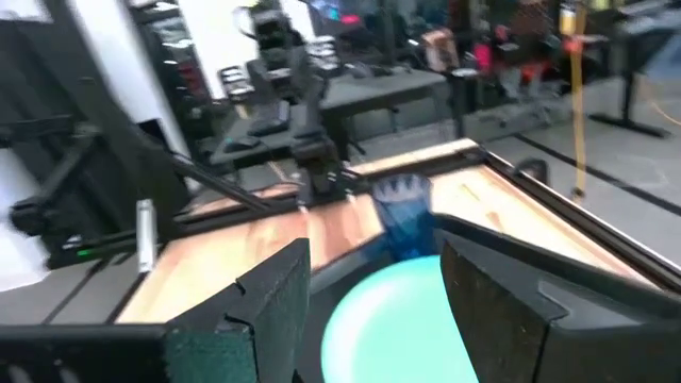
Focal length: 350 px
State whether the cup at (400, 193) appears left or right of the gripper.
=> right
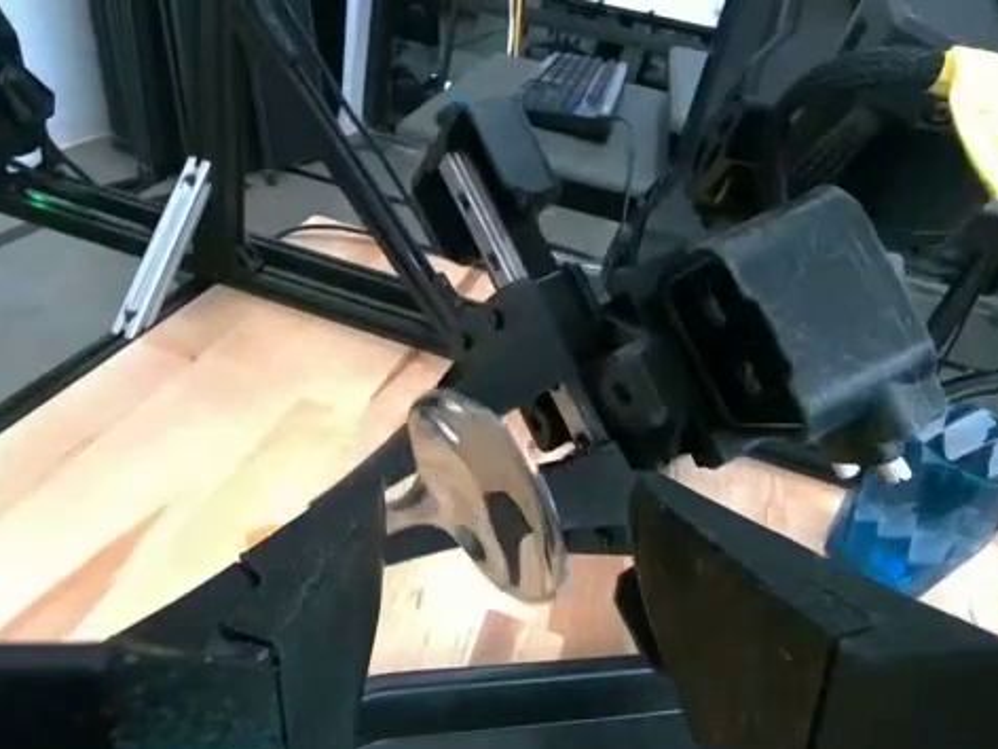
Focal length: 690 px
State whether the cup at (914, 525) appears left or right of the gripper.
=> right
